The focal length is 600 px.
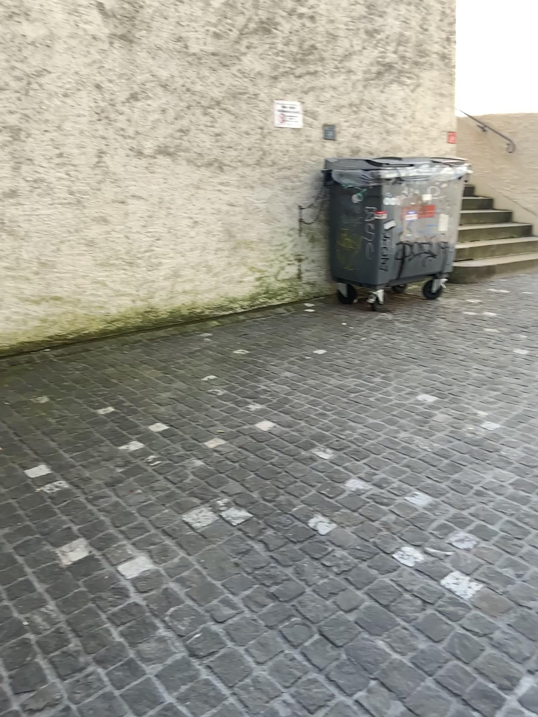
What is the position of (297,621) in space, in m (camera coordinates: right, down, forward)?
(0.08, 0.80, 1.80)

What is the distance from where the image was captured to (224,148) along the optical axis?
496 centimetres

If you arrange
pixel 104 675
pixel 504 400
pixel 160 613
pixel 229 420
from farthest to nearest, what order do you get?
pixel 504 400, pixel 229 420, pixel 160 613, pixel 104 675

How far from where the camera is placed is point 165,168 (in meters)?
4.67

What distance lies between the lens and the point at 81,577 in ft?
6.57

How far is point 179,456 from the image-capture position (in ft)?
9.22

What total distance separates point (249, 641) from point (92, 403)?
2034 millimetres

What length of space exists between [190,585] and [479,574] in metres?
0.96

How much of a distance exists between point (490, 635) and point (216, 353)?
288cm

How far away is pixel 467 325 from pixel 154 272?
2620mm

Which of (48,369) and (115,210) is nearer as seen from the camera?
(48,369)

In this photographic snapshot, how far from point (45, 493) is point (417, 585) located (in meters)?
1.55

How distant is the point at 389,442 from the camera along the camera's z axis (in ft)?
9.57

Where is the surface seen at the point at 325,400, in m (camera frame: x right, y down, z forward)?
(0.32, 0.25, 3.44)

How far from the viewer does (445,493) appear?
2.47 meters

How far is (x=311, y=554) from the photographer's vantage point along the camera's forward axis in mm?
2104

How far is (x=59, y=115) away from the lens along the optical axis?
4.13m

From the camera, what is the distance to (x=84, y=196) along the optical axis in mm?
4336

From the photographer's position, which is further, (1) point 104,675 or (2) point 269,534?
(2) point 269,534

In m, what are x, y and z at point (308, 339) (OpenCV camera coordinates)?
(0.30, -0.14, 4.63)

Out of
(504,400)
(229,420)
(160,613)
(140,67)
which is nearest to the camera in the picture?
(160,613)

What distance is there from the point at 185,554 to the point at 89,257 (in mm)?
2932

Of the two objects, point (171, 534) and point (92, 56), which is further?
point (92, 56)
